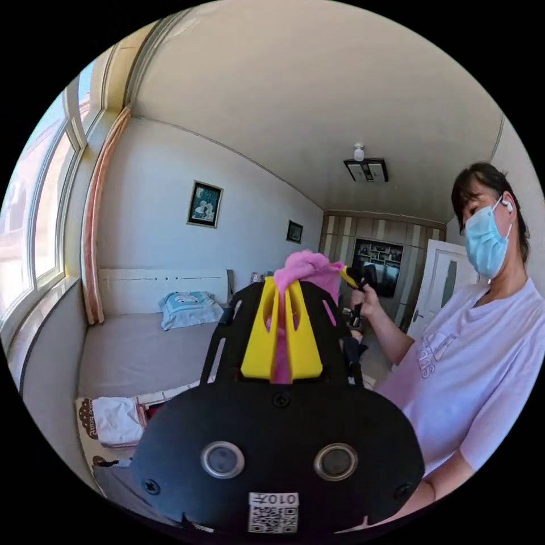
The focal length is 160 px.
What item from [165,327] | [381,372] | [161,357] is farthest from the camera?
[381,372]

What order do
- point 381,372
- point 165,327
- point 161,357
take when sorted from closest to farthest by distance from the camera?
1. point 161,357
2. point 165,327
3. point 381,372

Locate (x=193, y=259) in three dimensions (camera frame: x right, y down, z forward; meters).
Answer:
(-1.293, -0.282, 2.333)

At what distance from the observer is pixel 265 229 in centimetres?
332.7

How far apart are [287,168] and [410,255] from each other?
392.3 cm

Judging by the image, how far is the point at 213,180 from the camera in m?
2.266

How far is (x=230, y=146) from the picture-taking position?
7.341ft

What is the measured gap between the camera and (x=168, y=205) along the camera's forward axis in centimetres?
186.8

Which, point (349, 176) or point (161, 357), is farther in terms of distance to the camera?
point (349, 176)

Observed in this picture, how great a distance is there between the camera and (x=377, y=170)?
6.469 ft

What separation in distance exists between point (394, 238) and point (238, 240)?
13.781 feet

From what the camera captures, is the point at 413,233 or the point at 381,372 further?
the point at 413,233

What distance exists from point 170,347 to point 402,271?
5.317 metres

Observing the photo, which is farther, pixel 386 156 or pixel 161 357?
pixel 386 156

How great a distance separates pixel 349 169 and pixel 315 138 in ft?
2.829

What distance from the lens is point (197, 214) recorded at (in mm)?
2222

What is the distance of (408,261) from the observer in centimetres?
349.3

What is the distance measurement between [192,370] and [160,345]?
503mm

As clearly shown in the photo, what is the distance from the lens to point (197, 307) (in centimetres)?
198.4

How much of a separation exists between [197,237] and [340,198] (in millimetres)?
3657

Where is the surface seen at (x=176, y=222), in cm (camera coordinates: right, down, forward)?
(-146.7, -81.1, 201.2)

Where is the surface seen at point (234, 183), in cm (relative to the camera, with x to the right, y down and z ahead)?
(-74.3, -169.8, 255.0)

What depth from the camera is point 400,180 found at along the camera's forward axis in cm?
205.3
